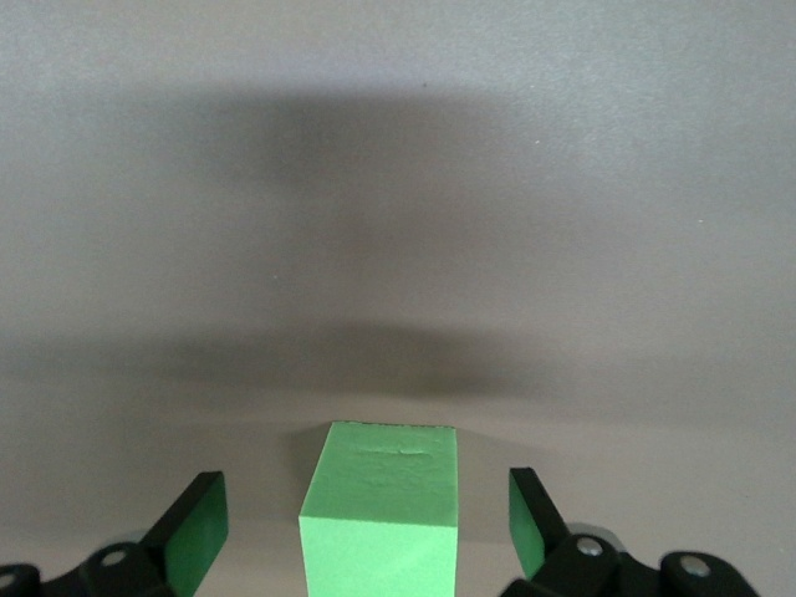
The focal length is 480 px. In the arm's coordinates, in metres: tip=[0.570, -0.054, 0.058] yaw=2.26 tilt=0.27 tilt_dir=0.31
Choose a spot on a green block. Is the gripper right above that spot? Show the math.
Green block: at (383, 504)
Going straight down, the gripper lands at: (389, 382)
Gap right in the image ~ 0.002 m
Gap up in the image ~ -0.028 m
Image right, in the arm's axes = (cos(yaw), sin(yaw)) = (cos(2.26), sin(2.26)) = (-0.636, 0.772)
Image up, in the arm's axes = (-sin(yaw), cos(yaw)) = (-0.772, -0.636)
Move = gap right * image right + gap up * image up = 0.002 * (-0.636, 0.772) + (-0.028) * (-0.772, -0.636) = (0.020, 0.019) m
Target = tip + move = (0.570, -0.054) + (0.020, 0.019) = (0.590, -0.035) m
Length of the move = sqrt(0.020**2 + 0.019**2) = 0.028 m
Lined up (within 0.02 m)? 0.028 >= 0.02, so no
